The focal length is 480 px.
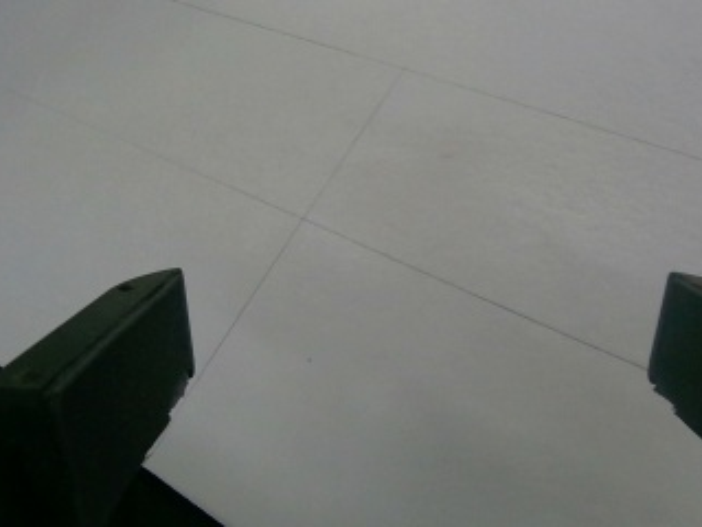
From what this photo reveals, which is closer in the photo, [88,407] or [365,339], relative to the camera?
[88,407]

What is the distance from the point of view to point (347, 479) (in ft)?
0.521

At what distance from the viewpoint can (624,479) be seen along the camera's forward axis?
0.476ft

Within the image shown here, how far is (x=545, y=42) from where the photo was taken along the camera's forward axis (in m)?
0.224

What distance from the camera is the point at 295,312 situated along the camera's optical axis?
18.7 centimetres

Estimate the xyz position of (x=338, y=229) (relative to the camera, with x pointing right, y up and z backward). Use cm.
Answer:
(-0.5, 1.4, -19.9)

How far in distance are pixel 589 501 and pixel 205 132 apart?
0.716ft

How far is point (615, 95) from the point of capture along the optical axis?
20.5 cm

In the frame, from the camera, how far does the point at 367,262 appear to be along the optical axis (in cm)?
19.1

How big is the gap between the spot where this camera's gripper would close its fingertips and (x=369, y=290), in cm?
7.4

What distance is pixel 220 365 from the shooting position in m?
0.183

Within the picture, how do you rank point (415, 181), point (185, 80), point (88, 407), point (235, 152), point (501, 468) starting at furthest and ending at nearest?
point (185, 80), point (235, 152), point (415, 181), point (501, 468), point (88, 407)

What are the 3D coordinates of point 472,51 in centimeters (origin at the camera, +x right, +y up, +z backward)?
(5.9, 10.3, -22.9)

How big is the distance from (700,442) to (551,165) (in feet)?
0.372

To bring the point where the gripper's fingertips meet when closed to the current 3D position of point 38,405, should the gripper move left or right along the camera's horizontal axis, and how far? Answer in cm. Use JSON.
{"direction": "left", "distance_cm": 5.2}

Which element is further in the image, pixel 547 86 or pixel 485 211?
pixel 547 86

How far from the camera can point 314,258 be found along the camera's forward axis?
0.641 ft

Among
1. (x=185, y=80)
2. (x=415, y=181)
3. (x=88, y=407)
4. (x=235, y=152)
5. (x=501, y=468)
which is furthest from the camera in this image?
(x=185, y=80)

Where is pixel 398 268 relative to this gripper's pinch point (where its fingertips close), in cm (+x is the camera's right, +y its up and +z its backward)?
(0.4, 0.4, -7.6)

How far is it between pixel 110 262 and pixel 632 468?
213mm

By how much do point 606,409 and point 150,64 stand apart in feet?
0.882

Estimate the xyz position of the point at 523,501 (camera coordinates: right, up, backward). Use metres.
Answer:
(0.054, -0.075, -0.147)

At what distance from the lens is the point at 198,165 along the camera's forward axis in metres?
0.225

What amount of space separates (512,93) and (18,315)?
0.773 ft

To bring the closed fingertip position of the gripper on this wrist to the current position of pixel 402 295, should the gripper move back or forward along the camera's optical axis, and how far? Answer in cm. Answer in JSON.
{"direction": "forward", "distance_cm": 7.1}

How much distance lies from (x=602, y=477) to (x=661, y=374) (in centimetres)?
8.5

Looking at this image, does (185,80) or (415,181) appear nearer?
(415,181)
